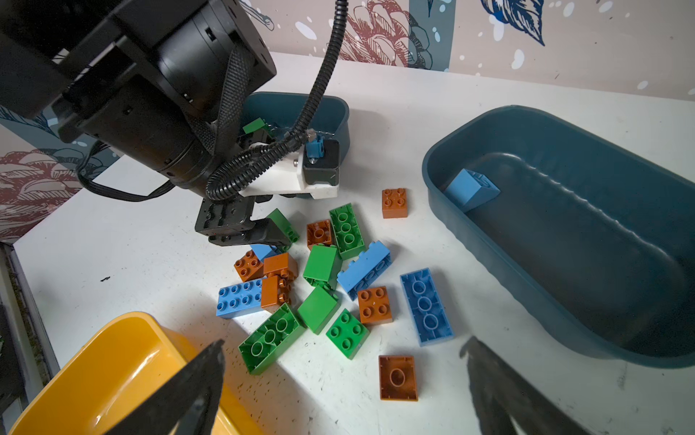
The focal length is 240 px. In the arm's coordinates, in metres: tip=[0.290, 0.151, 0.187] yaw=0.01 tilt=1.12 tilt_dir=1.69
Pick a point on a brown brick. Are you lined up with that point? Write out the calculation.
Brown brick: pixel (397, 377)
Going straight down, the gripper lands at: (381, 383)
Offset right in the picture ≈ 0.015 m
Offset up in the picture ≈ 0.004 m
Picture right, in the arm's axes = (cos(yaw), sin(yaw)) = (cos(0.01), sin(0.01)) = (1.000, 0.010)
Picture up, in the arm's axes = (-sin(yaw), cos(yaw)) = (-0.010, 1.000)
Move = offset right × picture right + offset up × picture up = 0.015 × (1.000, 0.010) + 0.004 × (-0.010, 1.000) = (0.015, 0.004) m
Goal = tip + move = (0.290, 0.151) + (0.015, 0.004) = (0.305, 0.155) m
Distance to move = √(0.015² + 0.004²) = 0.016 m
Lined up (within 0.02 m)? 0.016 < 0.02, so yes
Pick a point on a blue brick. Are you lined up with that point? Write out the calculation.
Blue brick: pixel (471, 188)
Going straight down, the gripper lands at: (381, 383)
Offset right in the picture ≈ 0.123 m
Offset up in the picture ≈ 0.173 m
Picture right, in the arm's axes = (cos(yaw), sin(yaw)) = (cos(0.01), sin(0.01)) = (1.000, 0.010)
Picture up, in the arm's axes = (-sin(yaw), cos(yaw)) = (-0.010, 1.000)
Move = offset right × picture right + offset up × picture up = 0.123 × (1.000, 0.010) + 0.173 × (-0.010, 1.000) = (0.121, 0.174) m
Goal = tip + move = (0.290, 0.151) + (0.121, 0.174) = (0.411, 0.325) m
Distance to move = √(0.121² + 0.174²) = 0.212 m
Lined up (within 0.02 m)? 0.212 ≥ 0.02, so no
